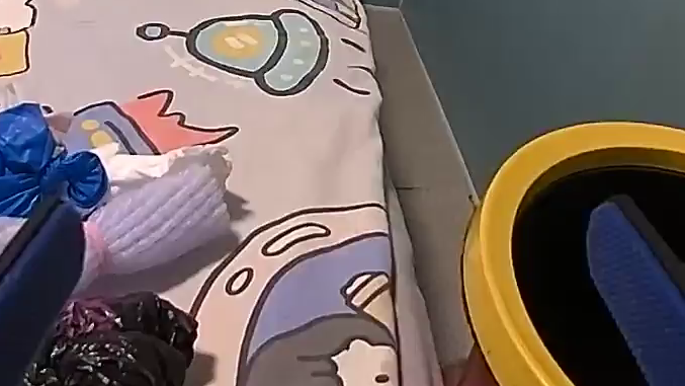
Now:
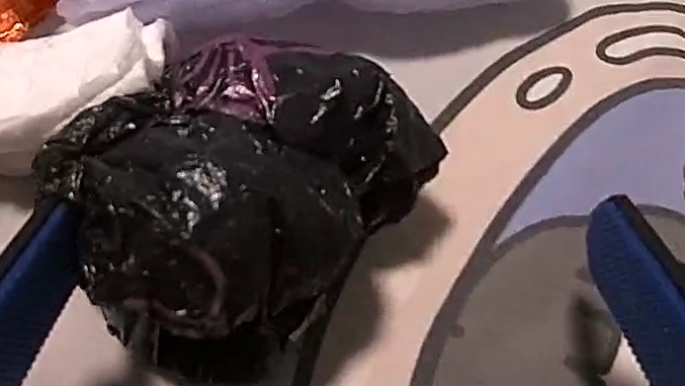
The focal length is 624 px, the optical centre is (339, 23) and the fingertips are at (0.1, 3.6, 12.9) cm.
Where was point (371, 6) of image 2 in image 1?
[128, 270]
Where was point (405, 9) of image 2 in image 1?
[147, 266]
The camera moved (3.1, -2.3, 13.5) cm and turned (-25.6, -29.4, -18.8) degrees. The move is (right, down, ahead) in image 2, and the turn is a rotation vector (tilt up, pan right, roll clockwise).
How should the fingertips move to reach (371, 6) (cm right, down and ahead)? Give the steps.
Match in image 1: (128, 270)
Lens distortion: too large to triangulate
Depth ≈ 17.0 cm
Right of the camera = (x − centre x) × depth / focal length = (371 − 339) × 17.0 / 624 = 0.9 cm
Down from the camera = (y − centre y) × depth / focal length = (6 − 23) × 17.0 / 624 = -0.5 cm
Offset = (right, down, depth) − fingertips = (0.9, -0.5, 17.0) − (0.1, 3.6, 12.9) = (0.8, -4.1, 4.1) cm
Would the fingertips close on that exact spot? no
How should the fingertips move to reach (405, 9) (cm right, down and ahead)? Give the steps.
Match in image 1: (147, 266)
Lens distortion: too large to triangulate
Depth ≈ 17.2 cm
Right of the camera = (x − centre x) × depth / focal length = (405 − 339) × 17.2 / 624 = 1.8 cm
Down from the camera = (y − centre y) × depth / focal length = (9 − 23) × 17.2 / 624 = -0.4 cm
Offset = (right, down, depth) − fingertips = (1.8, -0.4, 17.2) − (0.1, 3.6, 12.9) = (1.7, -4.0, 4.3) cm
Would the fingertips close on that exact spot? no
